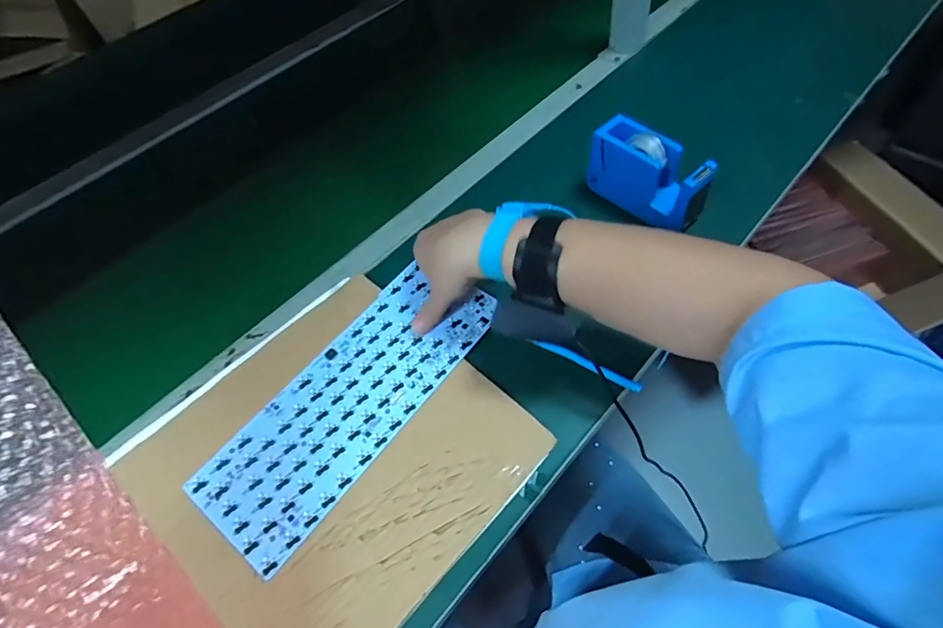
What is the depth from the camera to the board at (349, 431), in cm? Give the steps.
Opposite edges: (227, 541), (479, 289)
True size across the line of sight ≈ 33.6 cm
Size in the image = √((479 − 227)² + (541 − 289)²) = 356 px
Focal length ≈ 480 px
Depth = focal length × true size ÷ size in the image = 480 × 33.6 ÷ 356 = 45.3 cm
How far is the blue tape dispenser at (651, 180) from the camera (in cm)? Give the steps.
Opposite edges: (591, 147), (705, 204)
True size across the line of sight ≈ 14.1 cm
Size in the image = √((705 − 591)² + (204 − 147)²) = 127 px
Depth = focal length × true size ÷ size in the image = 480 × 14.1 ÷ 127 = 53.3 cm
